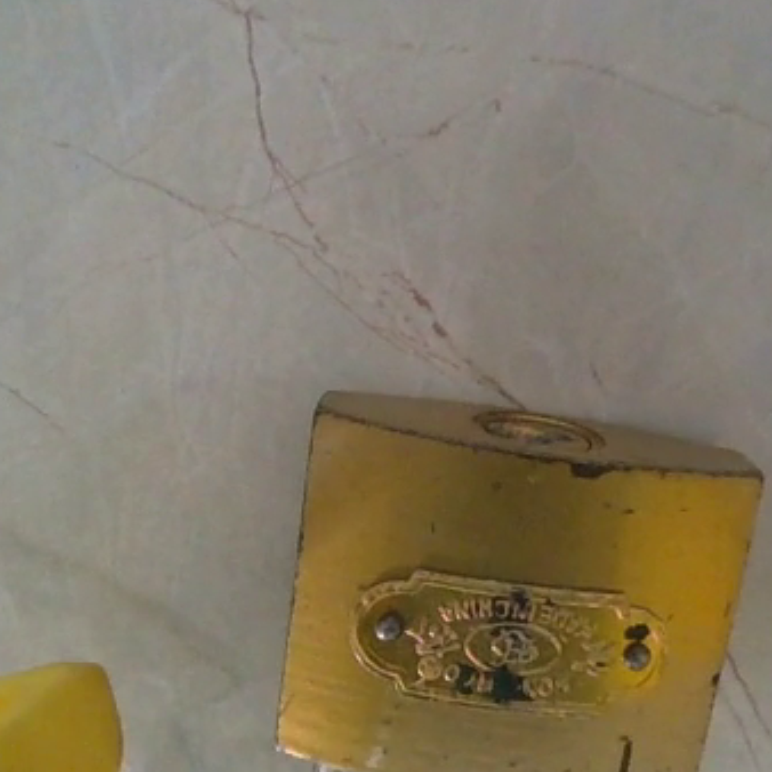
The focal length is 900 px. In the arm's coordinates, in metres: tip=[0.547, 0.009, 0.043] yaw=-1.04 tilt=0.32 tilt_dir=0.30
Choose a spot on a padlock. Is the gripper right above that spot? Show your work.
Padlock: pixel (521, 576)
Where the gripper would land: (506, 700)
Error right in the image ~ 0.001 m
Error up in the image ~ 0.013 m
Image right, in the arm's axes = (cos(yaw), sin(yaw)) = (cos(-1.04), sin(-1.04)) = (0.506, -0.862)
Image up, in the arm's axes = (-sin(yaw), cos(yaw)) = (0.862, 0.506)
Move = error right * image right + error up * image up = 0.001 * (0.506, -0.862) + 0.013 * (0.862, 0.506) = (0.012, 0.006) m
Target = tip + move = (0.547, 0.009) + (0.012, 0.006) = (0.559, 0.015) m
Distance to move = sqrt(0.012**2 + 0.006**2) = 0.013 m
Lined up (within 0.02 m)? 0.013 < 0.02, so yes
